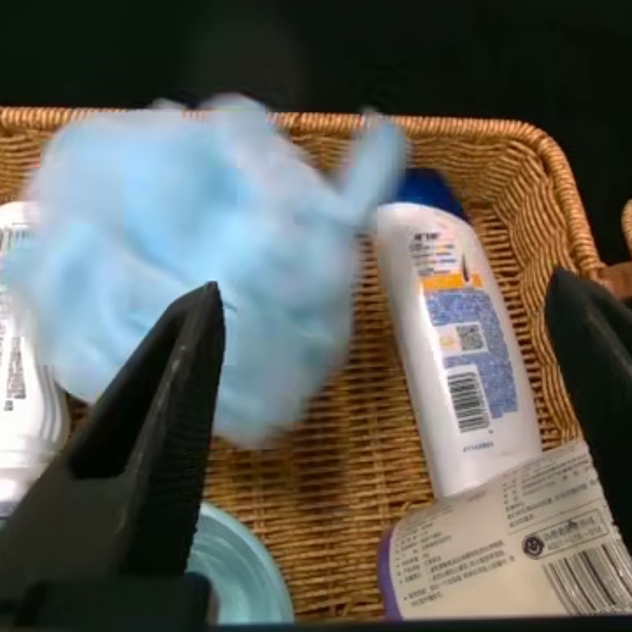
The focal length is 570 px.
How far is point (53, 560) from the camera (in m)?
0.063
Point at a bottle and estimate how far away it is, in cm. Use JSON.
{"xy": [457, 341], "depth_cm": 26.4}
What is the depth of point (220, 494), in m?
0.258
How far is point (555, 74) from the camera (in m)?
0.375
